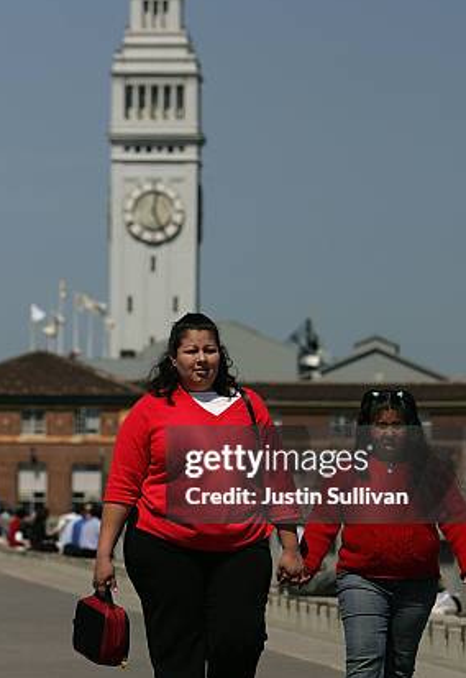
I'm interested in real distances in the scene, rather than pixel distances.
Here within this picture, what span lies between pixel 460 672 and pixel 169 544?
23.9 feet

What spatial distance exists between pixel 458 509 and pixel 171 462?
1210 mm

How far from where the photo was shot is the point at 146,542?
404 inches

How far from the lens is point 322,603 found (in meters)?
23.7

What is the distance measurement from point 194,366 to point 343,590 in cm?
107

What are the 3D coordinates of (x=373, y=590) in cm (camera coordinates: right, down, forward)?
(53, 95, 1059)

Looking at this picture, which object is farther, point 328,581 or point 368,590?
point 328,581

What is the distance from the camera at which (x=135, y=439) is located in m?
10.2

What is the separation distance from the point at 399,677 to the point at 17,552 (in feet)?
129

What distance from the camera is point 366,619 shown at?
10.6 m

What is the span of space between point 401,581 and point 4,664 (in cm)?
812

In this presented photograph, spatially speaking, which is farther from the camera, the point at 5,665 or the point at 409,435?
the point at 5,665

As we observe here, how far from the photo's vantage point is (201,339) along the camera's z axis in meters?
10.3

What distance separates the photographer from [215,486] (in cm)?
1016

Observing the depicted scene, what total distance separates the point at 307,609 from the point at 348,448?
12.0m

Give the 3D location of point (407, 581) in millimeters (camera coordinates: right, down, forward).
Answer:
(666, 926, 10629)

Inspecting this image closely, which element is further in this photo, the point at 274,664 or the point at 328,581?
the point at 328,581

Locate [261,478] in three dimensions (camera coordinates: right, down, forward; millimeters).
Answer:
(106, 514, 10264)

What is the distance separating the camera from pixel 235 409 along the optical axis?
10.3 m

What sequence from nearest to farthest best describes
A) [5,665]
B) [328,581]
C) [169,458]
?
1. [169,458]
2. [5,665]
3. [328,581]

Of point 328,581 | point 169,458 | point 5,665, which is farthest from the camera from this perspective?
point 328,581

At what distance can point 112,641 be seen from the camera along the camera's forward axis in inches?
409

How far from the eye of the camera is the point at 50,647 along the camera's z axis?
66.6 ft
